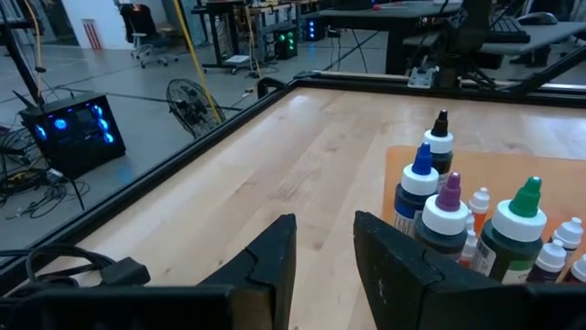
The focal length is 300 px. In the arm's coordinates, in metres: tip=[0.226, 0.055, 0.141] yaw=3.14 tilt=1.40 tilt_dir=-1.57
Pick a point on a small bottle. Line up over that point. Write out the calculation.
Small bottle: pixel (550, 261)
Going straight down, the gripper lands: below the picture
Gap right in the picture ≈ 0.187 m
Gap up in the picture ≈ 0.078 m
Picture right, in the arm's axes = (cos(yaw), sin(yaw)) = (cos(3.14), sin(3.14)) = (-1.000, 0.002)
Picture up, in the arm's axes = (-sin(yaw), cos(yaw)) = (-0.002, -1.000)
Move = gap right × picture right + gap up × picture up = 0.187 × (-1.000, 0.002) + 0.078 × (-0.002, -1.000) = (-0.187, -0.078) m
Target = tip + move = (0.226, 0.055) + (-0.187, -0.078) = (0.039, -0.023) m
Distance to move = √((-0.187)² + (-0.078)²) = 0.203 m
Lined up to begin with (within 0.02 m)? 0.203 ≥ 0.02, so no
